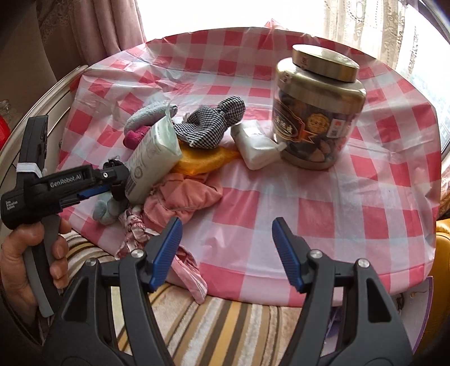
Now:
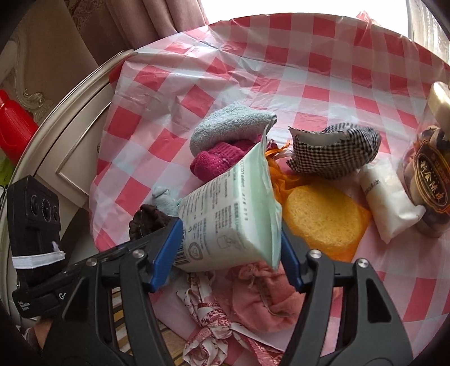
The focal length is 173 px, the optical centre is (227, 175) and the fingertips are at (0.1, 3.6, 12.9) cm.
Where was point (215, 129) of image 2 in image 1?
[138, 118]
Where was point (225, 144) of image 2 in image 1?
[144, 127]
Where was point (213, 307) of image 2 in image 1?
[135, 216]
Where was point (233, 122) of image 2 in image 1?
[149, 112]
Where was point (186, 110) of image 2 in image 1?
[123, 111]
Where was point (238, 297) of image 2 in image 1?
[146, 203]
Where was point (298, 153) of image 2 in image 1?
[185, 124]
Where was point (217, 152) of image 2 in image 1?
[139, 131]
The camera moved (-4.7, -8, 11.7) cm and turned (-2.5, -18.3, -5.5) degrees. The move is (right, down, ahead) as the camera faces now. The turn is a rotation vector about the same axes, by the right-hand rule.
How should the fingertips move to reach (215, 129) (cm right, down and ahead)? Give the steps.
Same point in image 1: (138, 118)
Lens distortion: too large to triangulate
Depth: about 21.5 cm
Right of the camera: about -1.5 cm
Down from the camera: about -5.9 cm
Offset = (right, down, depth) - fingertips = (-1.5, -5.9, 21.5) - (0.1, 3.6, 12.9) = (-1.6, -9.5, 8.6) cm
Between the fingers? no
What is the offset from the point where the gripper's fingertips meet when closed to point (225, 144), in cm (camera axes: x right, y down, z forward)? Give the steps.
Same point in image 1: (144, 127)
Lens distortion: too large to triangulate
Depth: about 20.9 cm
Right of the camera = (x - centre x) * depth / focal length = (225 - 227) * 20.9 / 173 = -0.2 cm
Down from the camera = (y - centre y) * depth / focal length = (144 - 175) * 20.9 / 173 = -3.7 cm
Offset = (right, down, depth) - fingertips = (-0.2, -3.7, 20.9) - (0.1, 3.6, 12.9) = (-0.3, -7.3, 8.0) cm
Between the fingers? no
